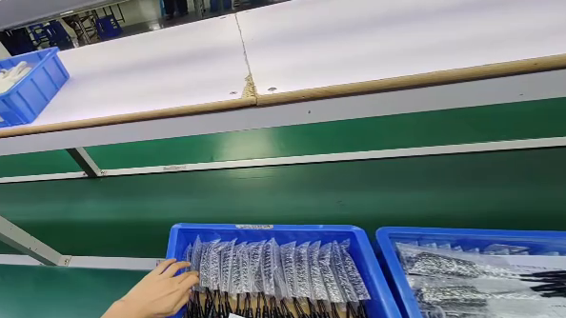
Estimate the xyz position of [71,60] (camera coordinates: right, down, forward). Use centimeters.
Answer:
(-35.4, -24.3, 45.0)

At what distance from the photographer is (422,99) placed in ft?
1.302

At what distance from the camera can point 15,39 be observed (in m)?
4.853

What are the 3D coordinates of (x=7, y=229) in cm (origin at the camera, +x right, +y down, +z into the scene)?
(-58.0, 21.0, 48.1)

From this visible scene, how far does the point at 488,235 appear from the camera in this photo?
0.736 metres

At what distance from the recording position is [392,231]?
68.1 cm

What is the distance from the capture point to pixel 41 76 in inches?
13.15

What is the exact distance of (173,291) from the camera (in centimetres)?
46.8

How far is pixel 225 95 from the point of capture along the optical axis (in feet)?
1.103

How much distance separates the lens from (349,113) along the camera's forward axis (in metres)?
0.371

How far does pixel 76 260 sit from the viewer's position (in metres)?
0.680
